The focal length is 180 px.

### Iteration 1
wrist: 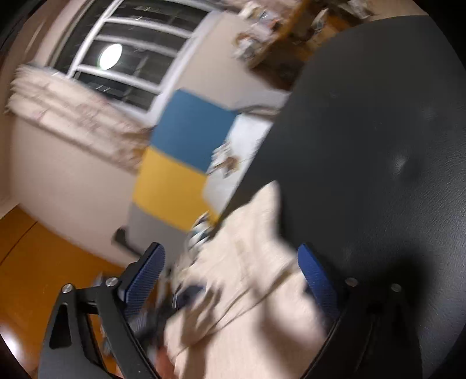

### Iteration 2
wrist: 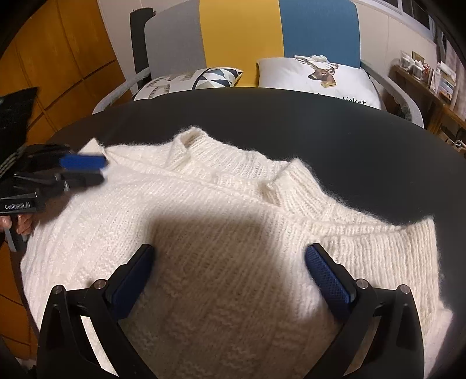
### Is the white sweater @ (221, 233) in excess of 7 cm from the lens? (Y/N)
Y

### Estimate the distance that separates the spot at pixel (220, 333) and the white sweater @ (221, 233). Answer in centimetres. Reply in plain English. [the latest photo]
Approximately 7.0 cm.

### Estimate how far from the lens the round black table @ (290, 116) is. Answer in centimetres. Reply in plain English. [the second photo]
The depth is 23.3 cm.

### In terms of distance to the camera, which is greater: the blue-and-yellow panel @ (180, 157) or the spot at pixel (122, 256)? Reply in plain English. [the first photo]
That would be the spot at pixel (122, 256).

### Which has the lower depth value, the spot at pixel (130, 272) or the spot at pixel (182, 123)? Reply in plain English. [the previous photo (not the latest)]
Should be the spot at pixel (130, 272).

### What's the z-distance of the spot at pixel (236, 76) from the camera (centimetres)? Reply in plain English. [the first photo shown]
104.6 cm or so.

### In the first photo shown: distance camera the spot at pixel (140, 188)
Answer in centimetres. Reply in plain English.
Somewhere near 104.4 cm.

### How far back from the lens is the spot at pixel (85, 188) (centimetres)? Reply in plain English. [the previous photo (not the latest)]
Roughly 115.2 cm.

